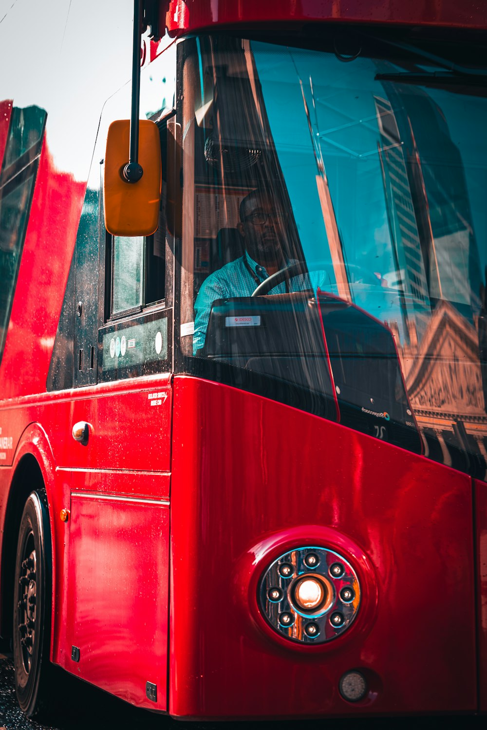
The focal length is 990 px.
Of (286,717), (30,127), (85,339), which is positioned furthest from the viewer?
(30,127)

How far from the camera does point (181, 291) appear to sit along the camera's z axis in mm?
3430

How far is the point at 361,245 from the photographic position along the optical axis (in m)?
3.46

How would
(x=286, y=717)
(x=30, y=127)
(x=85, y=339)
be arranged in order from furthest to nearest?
(x=30, y=127), (x=85, y=339), (x=286, y=717)

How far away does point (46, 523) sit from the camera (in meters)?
4.71

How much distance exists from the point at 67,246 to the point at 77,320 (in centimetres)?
44

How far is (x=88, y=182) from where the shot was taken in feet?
14.8

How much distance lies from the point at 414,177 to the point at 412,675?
1.72m

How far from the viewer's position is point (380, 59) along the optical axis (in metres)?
3.54

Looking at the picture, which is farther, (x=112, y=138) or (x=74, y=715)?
(x=74, y=715)

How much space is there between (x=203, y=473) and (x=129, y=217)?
0.95 m

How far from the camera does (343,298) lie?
343 centimetres

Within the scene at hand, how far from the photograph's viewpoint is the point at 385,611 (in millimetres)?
3250

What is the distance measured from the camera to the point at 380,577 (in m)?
3.26

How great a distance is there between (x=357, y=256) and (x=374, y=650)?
4.39 ft

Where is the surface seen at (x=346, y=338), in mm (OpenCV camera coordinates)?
(356, -90, 3393)

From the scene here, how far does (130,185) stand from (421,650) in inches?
74.1

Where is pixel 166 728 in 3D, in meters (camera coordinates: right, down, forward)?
(-0.36, 1.72, 4.66)

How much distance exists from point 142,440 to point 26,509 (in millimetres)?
1714

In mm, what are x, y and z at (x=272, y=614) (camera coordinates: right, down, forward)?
(95, 809, 3193)

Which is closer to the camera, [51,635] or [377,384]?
[377,384]

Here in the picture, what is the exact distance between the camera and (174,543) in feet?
10.7

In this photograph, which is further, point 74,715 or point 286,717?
point 74,715
